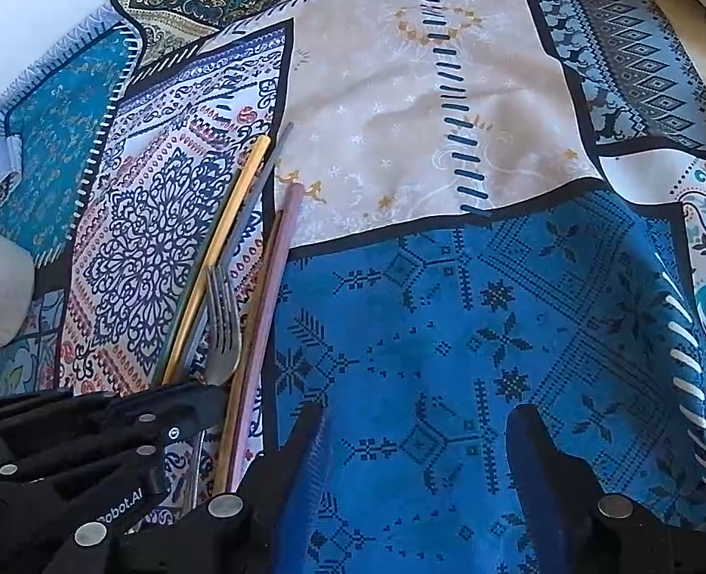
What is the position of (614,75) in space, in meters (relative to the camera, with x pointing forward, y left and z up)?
(0.204, -0.136, 0.117)

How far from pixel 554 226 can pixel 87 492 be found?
0.196m

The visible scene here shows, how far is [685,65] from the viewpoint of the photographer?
190mm

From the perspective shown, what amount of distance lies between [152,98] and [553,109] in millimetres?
297

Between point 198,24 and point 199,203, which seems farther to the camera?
point 198,24

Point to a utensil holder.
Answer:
(8, 292)

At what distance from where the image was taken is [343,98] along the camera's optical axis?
251mm

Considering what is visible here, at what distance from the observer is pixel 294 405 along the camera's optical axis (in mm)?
199

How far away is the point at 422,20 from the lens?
253mm

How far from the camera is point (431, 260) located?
7.84 inches

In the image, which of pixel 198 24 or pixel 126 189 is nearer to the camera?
pixel 126 189

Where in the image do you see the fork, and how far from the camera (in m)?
(223, 325), 0.223 m

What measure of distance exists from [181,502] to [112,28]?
41.6cm

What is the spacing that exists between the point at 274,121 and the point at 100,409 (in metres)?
0.184

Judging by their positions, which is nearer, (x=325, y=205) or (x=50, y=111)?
(x=325, y=205)

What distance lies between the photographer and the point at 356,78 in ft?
0.837

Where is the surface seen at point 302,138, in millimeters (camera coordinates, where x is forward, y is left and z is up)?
(246, 29, 81)

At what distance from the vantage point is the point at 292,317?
21.4 centimetres

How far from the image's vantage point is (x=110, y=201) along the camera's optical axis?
0.294 meters
